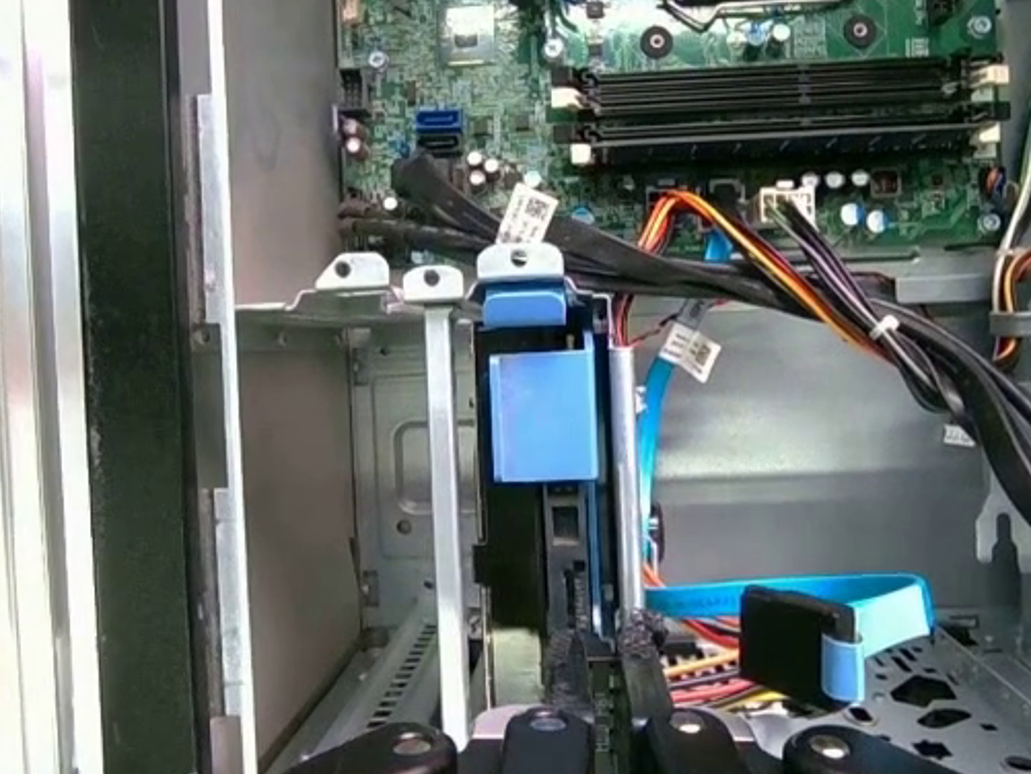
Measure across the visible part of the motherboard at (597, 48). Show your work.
Physical size ≈ 24.6 cm
Endpoints: (336, 48), (997, 48)
Size in the image = 997 − 336 = 661 px
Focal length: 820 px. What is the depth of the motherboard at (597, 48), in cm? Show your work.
Depth = focal length × physical size ÷ size in the image = 820 × 24.6 ÷ 661 = 30.5 cm
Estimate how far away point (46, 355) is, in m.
0.335
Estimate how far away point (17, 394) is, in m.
0.335
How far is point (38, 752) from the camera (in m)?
0.336
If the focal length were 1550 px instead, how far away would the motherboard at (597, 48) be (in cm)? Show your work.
Depth = focal length × physical size ÷ size in the image = 1550 × 24.6 ÷ 661 = 57.7 cm
